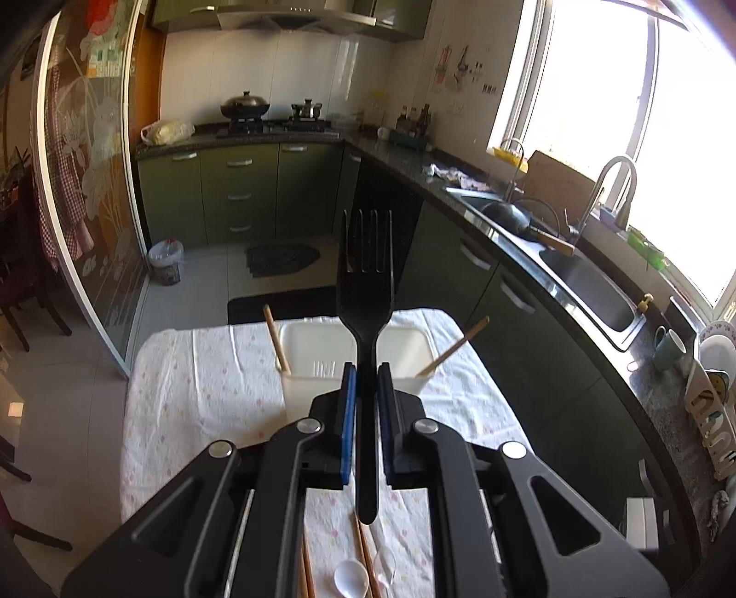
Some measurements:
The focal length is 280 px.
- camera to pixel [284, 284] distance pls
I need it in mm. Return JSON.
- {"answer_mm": 1653}
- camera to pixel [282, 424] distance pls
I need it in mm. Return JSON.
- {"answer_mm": 337}
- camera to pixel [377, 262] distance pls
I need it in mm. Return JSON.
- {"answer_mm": 138}
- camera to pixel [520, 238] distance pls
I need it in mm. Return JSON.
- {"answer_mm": 793}
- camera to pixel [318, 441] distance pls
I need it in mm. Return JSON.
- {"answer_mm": 76}
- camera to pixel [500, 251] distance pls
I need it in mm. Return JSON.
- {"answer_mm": 689}
